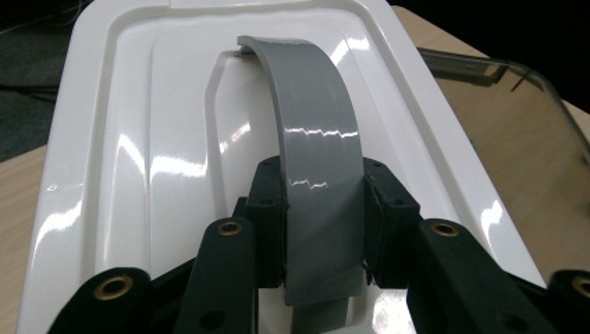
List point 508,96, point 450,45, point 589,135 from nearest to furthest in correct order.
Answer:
point 508,96 → point 589,135 → point 450,45

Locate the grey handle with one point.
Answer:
[313,160]

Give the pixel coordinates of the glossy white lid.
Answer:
(139,152)

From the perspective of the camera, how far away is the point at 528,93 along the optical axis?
0.972 ft

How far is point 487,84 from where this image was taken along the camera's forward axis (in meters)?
0.312

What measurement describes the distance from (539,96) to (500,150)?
0.060m

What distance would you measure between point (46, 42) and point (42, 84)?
12.06 inches

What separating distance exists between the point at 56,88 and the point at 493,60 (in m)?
1.535

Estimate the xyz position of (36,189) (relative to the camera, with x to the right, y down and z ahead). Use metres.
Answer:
(-0.271, 0.025, 0.315)

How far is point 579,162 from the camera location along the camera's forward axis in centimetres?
24.0

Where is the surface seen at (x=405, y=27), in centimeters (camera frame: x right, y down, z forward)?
(21.5, -26.6, 57.3)

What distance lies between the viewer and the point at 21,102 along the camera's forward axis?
1186 mm

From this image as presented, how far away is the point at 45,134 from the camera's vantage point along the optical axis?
1.111m

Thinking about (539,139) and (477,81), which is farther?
(477,81)

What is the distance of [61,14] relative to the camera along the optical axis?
1.540m

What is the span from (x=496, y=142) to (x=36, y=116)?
147.9 centimetres

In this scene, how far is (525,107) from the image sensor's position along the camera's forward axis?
0.298m

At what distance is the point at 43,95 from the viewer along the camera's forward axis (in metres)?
1.219

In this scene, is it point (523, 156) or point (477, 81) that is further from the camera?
point (477, 81)
